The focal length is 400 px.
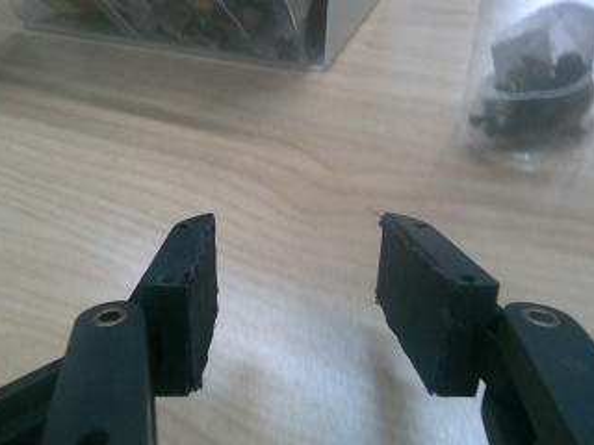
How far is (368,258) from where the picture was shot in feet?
0.475

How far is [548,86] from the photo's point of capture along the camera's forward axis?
0.143 meters

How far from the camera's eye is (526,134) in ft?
0.521

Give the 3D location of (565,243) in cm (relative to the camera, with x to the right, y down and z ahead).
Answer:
(9.1, 0.7, 14.4)

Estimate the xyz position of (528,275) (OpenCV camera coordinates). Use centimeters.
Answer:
(7.5, 1.7, 13.7)

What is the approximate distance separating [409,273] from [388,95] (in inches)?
5.57

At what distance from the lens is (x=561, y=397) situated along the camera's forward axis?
0.052m

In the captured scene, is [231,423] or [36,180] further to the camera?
[36,180]

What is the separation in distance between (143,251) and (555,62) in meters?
0.157

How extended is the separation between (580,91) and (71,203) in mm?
201

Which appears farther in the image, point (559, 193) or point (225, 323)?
point (559, 193)

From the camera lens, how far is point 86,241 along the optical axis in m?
0.158

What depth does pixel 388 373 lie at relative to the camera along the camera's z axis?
0.392 ft

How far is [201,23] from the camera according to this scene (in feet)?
0.708

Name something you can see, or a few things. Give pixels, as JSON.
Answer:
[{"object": "small clear bag", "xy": [539, 88]}]

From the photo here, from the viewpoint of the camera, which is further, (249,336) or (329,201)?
(329,201)

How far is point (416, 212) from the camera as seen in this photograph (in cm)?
15.7

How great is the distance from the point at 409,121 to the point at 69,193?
6.32 inches
